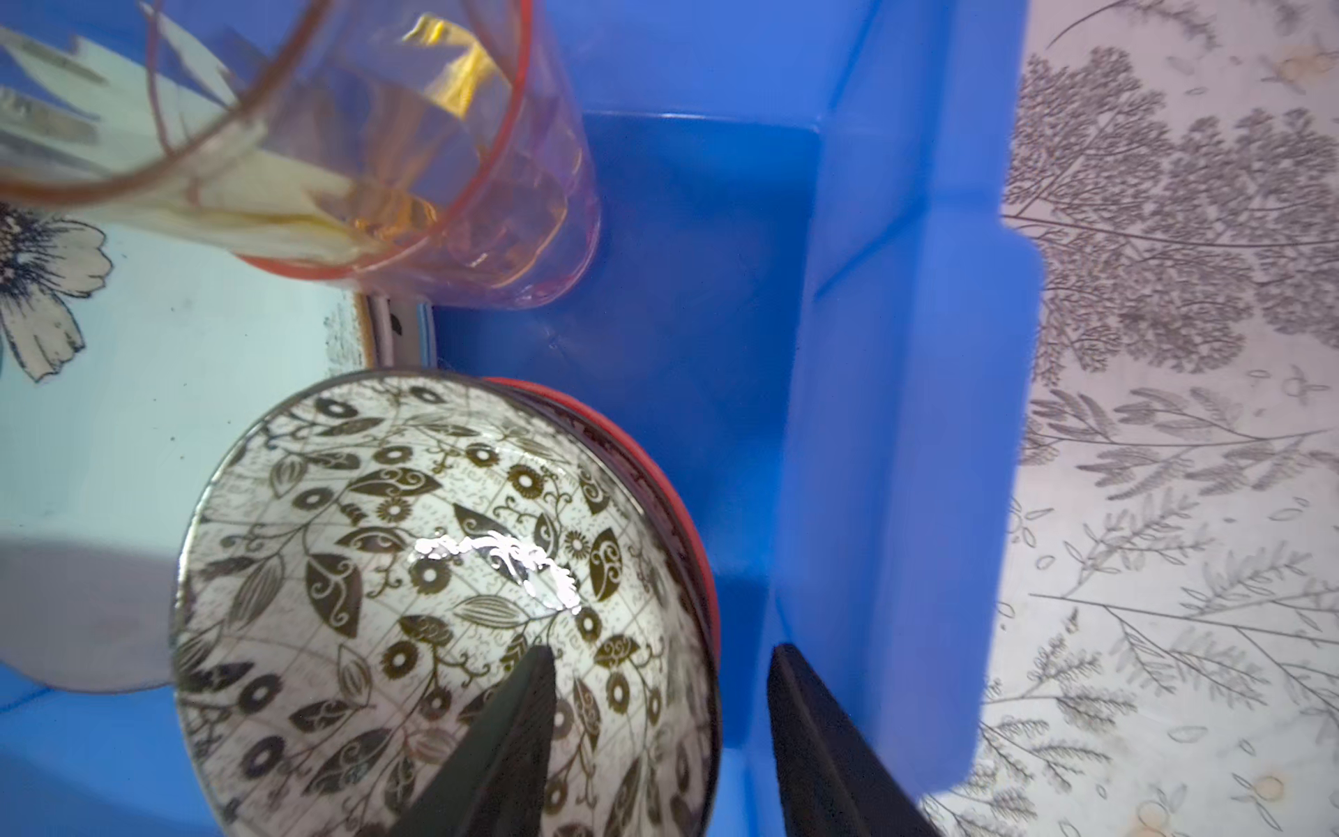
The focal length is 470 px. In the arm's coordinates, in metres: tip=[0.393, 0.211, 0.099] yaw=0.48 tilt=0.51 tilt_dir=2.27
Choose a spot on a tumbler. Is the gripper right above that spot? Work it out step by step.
Tumbler: pixel (448, 182)
Going straight down, the gripper lands at: (667, 624)
Gap right in the picture: about -0.033 m
Gap up in the picture: about 0.087 m
Picture right, in the arm's axes = (cos(yaw), sin(yaw)) = (cos(0.48), sin(0.48)) = (0.887, 0.462)
Picture up, in the arm's axes = (-sin(yaw), cos(yaw)) = (-0.462, 0.887)
Move = gap right * picture right + gap up * picture up = -0.033 * (0.887, 0.462) + 0.087 * (-0.462, 0.887) = (-0.069, 0.062) m
New position = tip + move = (0.393, 0.211) + (-0.069, 0.062) = (0.324, 0.273) m
Distance to move = sqrt((-0.069)^2 + 0.062^2) = 0.093 m
Lined up (within 0.02 m)? 0.093 >= 0.02, so no
